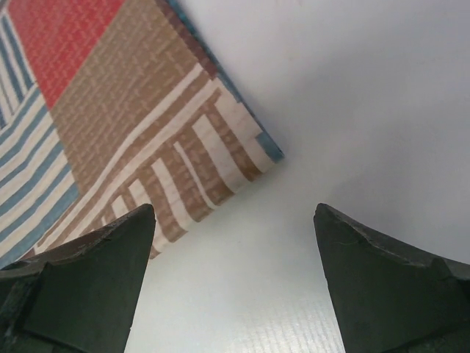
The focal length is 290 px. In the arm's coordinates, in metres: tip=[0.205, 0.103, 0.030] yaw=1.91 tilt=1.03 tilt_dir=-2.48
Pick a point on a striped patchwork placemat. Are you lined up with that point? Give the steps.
Striped patchwork placemat: pixel (123, 117)
Going straight down, the gripper lands at: (254, 206)
Gap right in the image ≈ -0.114 m
Gap up in the image ≈ 0.069 m
Image right, in the arm's axes = (cos(yaw), sin(yaw)) = (cos(1.91), sin(1.91)) = (-0.333, 0.943)
Image up, in the arm's axes = (-sin(yaw), cos(yaw)) = (-0.943, -0.333)
Move = gap right × image right + gap up × image up = -0.114 × (-0.333, 0.943) + 0.069 × (-0.943, -0.333) = (-0.027, -0.130) m
New position = tip + move = (0.205, 0.103) + (-0.027, -0.130) = (0.178, -0.027) m
Length of the move = √((-0.027)² + (-0.130)²) = 0.133 m
Lined up (within 0.02 m)? 0.133 ≥ 0.02, so no
